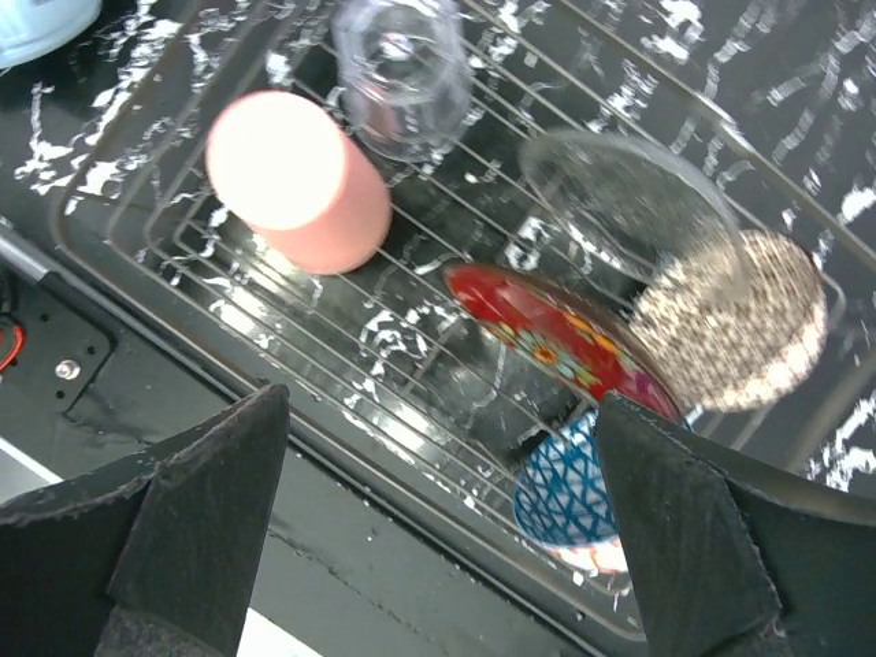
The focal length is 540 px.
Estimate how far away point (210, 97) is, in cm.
38.1
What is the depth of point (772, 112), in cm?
39.0
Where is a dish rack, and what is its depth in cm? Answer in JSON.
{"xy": [400, 389], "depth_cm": 39.9}
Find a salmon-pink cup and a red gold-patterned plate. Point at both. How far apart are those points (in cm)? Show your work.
Salmon-pink cup: pixel (284, 167), depth: about 23.6 cm
Red gold-patterned plate: pixel (539, 307), depth: about 27.5 cm
Gap in the image plane: about 13.4 cm
Depth gap = 27.5 - 23.6 = 3.9 cm
Straight-line distance = sqrt(gap in the image plane^2 + depth gap^2) = sqrt(13.4^2 + 3.9^2) = 14.0 cm
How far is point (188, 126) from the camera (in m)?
0.382
